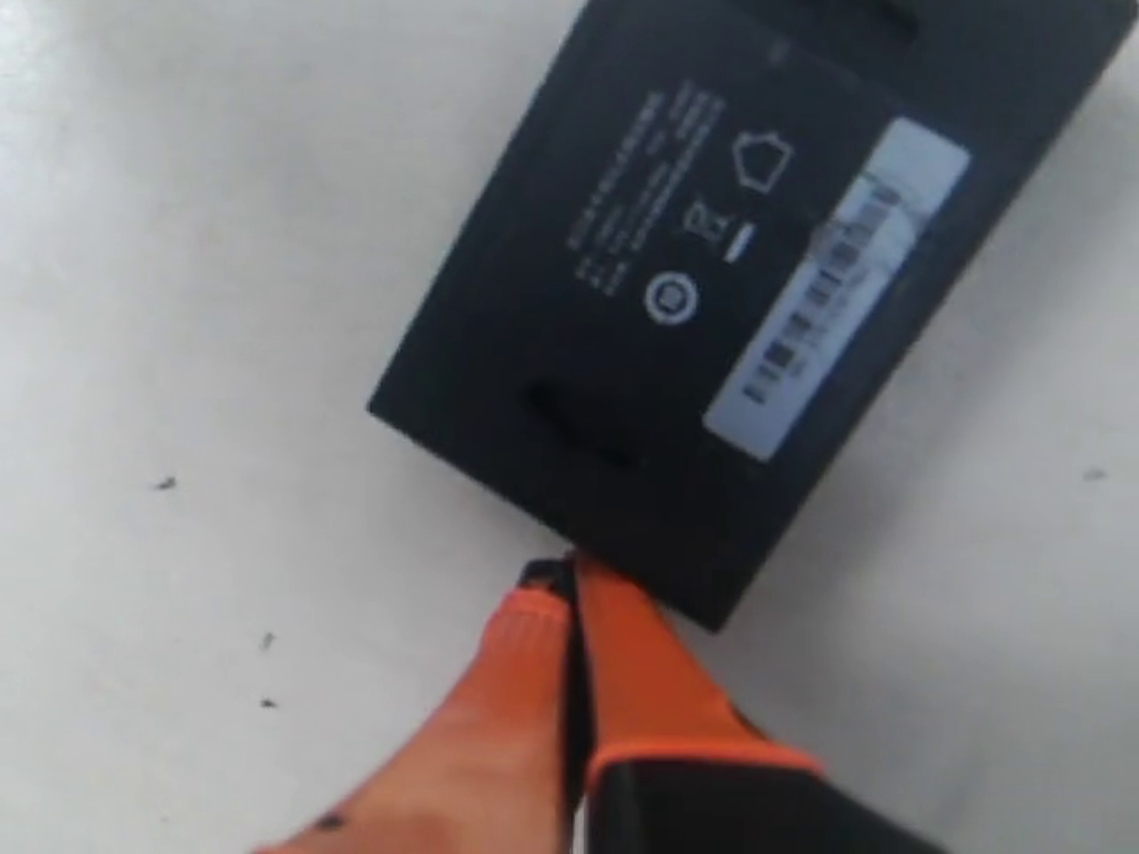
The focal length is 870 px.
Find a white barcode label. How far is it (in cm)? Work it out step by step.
Location: (839, 321)
Opposite edges: (730, 442), (935, 134)
Apparent span = √((935 - 730)² + (442 - 134)²) = 370 px
Physical span ≈ 4.1 cm
Depth = focal length × physical span / apparent span = 870 × 4.1 / 370 = 9.6 cm
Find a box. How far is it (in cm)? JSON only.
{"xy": [710, 303], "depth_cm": 10.2}
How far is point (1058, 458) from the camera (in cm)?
11.6
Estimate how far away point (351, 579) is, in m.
0.14
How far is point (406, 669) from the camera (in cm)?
13.6
